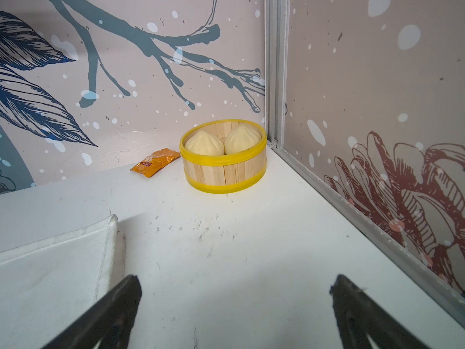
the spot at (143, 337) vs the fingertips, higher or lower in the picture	lower
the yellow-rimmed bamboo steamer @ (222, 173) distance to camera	32 cm
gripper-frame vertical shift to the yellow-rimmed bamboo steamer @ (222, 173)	6 cm down
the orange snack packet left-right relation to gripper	left
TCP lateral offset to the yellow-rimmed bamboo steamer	2 cm left
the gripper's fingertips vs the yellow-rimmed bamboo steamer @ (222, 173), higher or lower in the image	lower
